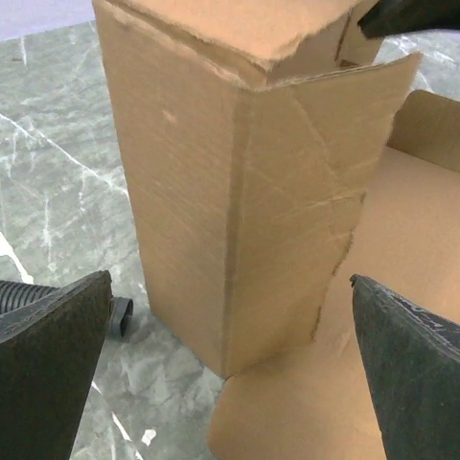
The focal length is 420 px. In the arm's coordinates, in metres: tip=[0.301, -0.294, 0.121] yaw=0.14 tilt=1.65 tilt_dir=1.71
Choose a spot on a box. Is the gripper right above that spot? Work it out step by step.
Box: pixel (253, 126)
Where the gripper would land: (219, 397)
Error right in the image: about 0.002 m
Error up in the image: about 0.008 m
Image right, in the arm's axes = (cos(yaw), sin(yaw)) = (cos(0.14), sin(0.14)) = (0.990, 0.140)
Image up, in the arm's axes = (-sin(yaw), cos(yaw)) = (-0.140, 0.990)
Move = error right * image right + error up * image up = 0.002 * (0.990, 0.140) + 0.008 * (-0.140, 0.990) = (0.001, 0.008) m
New position = tip + move = (0.301, -0.294) + (0.001, 0.008) = (0.302, -0.286) m
Length of the move = sqrt(0.001^2 + 0.008^2) = 0.008 m
Lined up (within 0.02 m)? 0.008 < 0.02, so yes
